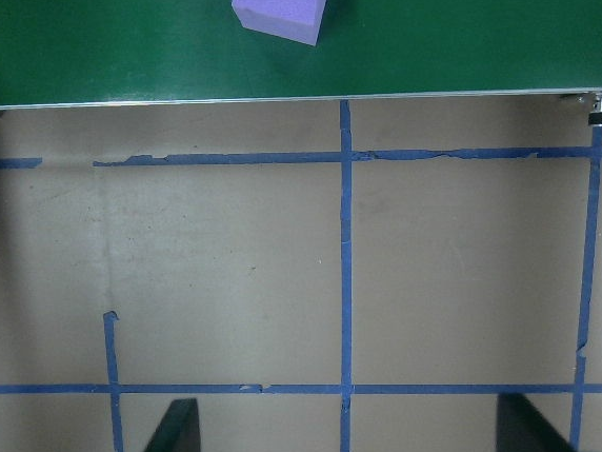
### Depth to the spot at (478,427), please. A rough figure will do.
0.51 metres

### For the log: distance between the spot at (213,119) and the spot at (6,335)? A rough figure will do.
0.32 metres

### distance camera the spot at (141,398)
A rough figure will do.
0.52 metres

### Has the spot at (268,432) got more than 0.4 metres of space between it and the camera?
yes

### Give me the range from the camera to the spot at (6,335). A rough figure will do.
0.52 metres

